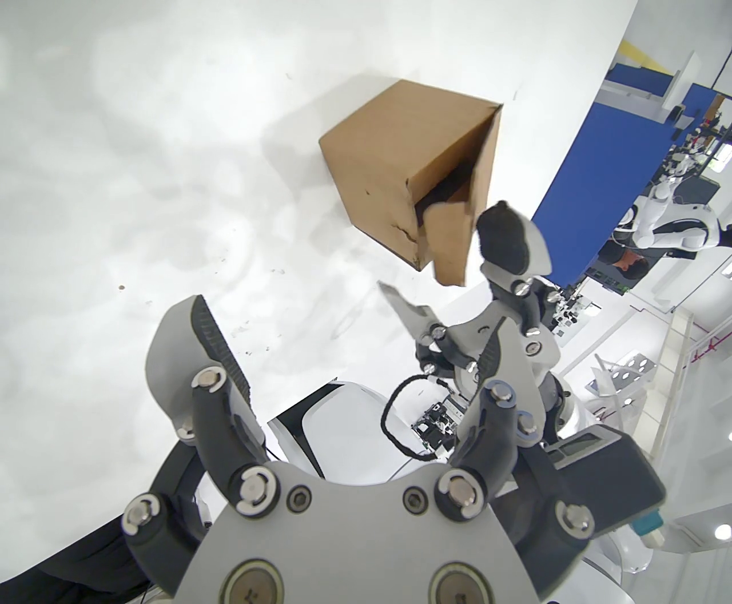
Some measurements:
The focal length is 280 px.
Q: Can you tell me whether the spot at (456, 28) or the spot at (517, 414) is closer to the camera?
A: spot at (517, 414)
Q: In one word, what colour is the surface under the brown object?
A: White
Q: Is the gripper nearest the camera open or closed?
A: It is open, with a wide gap between its two fingers.
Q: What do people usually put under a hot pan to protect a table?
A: A trivet
Q: am i right that the spot at (475, 352) is further from camera than the carton near (400, 172)
(yes/no)
A: yes
Q: What is the distance between the camera and the spot at (223, 331) in cm?
A: 22.7
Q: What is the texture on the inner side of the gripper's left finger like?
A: It has a dark, ridged gripping surface.
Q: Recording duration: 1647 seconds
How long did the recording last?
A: 1647 seconds
